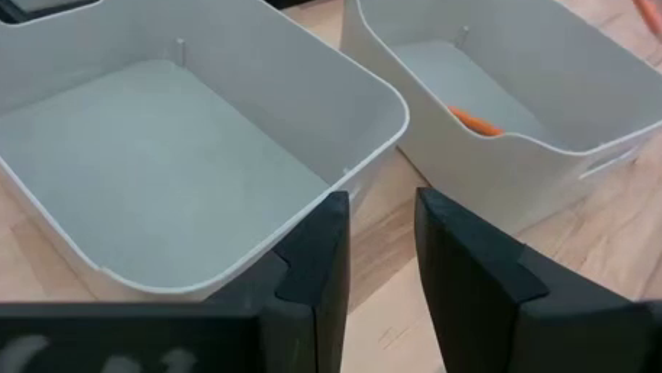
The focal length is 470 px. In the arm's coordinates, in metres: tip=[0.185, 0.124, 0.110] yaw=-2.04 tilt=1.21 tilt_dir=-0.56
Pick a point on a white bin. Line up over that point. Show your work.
White bin: pixel (474, 44)
Going straight down, the gripper lands: below the image
Error right in the image: about 0.130 m
Error up in the image: about 0.273 m
Image right, in the arm's axes = (cos(yaw), sin(yaw)) = (cos(-2.04), sin(-2.04)) = (-0.452, -0.892)
Image up, in the arm's axes = (-sin(yaw), cos(yaw)) = (0.892, -0.452)
Move = error right * image right + error up * image up = 0.130 * (-0.452, -0.892) + 0.273 * (0.892, -0.452) = (0.185, -0.239) m
New position = tip + move = (0.185, 0.124) + (0.185, -0.239) = (0.370, -0.115) m
Distance to move = sqrt(0.185^2 + (-0.239)^2) = 0.302 m
Lined up before moving (within 0.02 m)? 0.302 >= 0.02, so no
